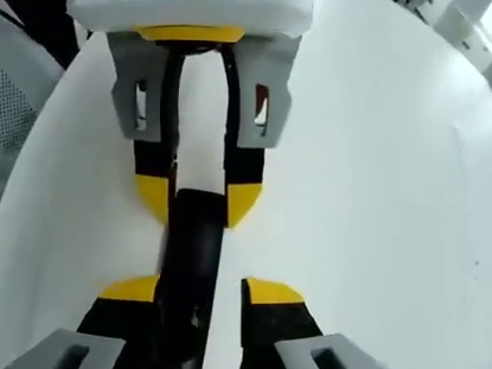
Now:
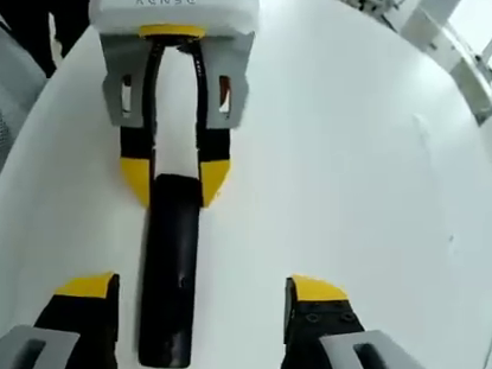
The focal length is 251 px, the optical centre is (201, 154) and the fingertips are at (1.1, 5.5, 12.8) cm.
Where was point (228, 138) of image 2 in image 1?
[262, 159]
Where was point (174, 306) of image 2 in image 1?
[188, 333]
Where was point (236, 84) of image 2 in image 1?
[276, 96]
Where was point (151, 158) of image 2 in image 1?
[170, 175]
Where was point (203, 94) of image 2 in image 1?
[234, 106]
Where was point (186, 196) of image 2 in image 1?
[209, 214]
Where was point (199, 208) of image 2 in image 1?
[223, 228]
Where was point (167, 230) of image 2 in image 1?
[186, 251]
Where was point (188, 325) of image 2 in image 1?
[200, 352]
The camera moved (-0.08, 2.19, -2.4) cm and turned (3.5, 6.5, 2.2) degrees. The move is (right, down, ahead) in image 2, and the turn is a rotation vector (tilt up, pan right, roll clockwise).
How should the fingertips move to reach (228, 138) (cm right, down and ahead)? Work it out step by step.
Match in image 1: (262, 159)
Lens distortion: small
Without the rotation = (262, 159) rotated by (-3.5, -6.5, -2.2) degrees = (233, 172)
Disparity in y = 172 - 138 = 34 px
Pixels from centre = 172 - 154 = 18 px
Depth = (focal length × move down - pixels from centre × move ahead) / disparity = (251 × 2.19 - 18 × (-2.4)) / 34 = (549.69 - (-43.2)) / 34 = 592.89 / 34 = 17.4 cm
Right of the camera = (x - centre x) × depth / focal length = (228 - 201) × 17.4 / 251 = 1.9 cm
Down from the camera = (y - centre y) × depth / focal length = (138 - 154) × 17.4 / 251 = -1.1 cm
Offset = (right, down, depth) - fingertips = (1.9, -1.1, 17.4) - (1.1, 5.5, 12.8) = (0.8, -6.6, 4.6) cm
Would closing now pinch that exact spot? no
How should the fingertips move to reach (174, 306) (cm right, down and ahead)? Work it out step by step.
Match in image 1: (188, 333)
Lens distortion: too large to triangulate
Depth ≈ 15.4 cm
Right of the camera ≈ -1.9 cm
Down from the camera ≈ 10.8 cm
Offset = (right, down, depth) - fingertips = (-1.9, 10.8, 15.4) - (1.1, 5.5, 12.8) = (-3.0, 5.3, 2.6) cm
Would closing now pinch that exact spot? no
